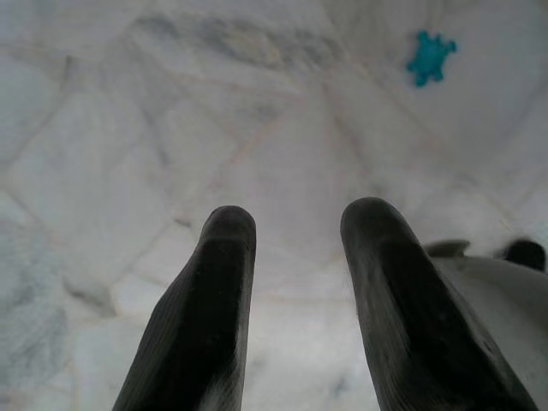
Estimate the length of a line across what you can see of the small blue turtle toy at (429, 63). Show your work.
Physical size ~ 9.0 cm
Endpoints: (422, 85), (439, 34)
Size in pixels = sqrt((439 - 422)**2 + (85 - 34)**2) = 54 px
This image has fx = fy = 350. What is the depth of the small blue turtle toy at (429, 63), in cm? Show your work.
Depth = focal length * physical size / size in pixels = 350 * 9.0 / 54 = 58.3 cm
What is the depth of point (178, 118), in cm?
64.0
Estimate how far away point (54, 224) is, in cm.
67.1
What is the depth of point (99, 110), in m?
0.657
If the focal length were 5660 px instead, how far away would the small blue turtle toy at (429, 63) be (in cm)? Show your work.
Depth = focal length * physical size / size in pixels = 5660 * 9.0 / 54 = 943.3 cm
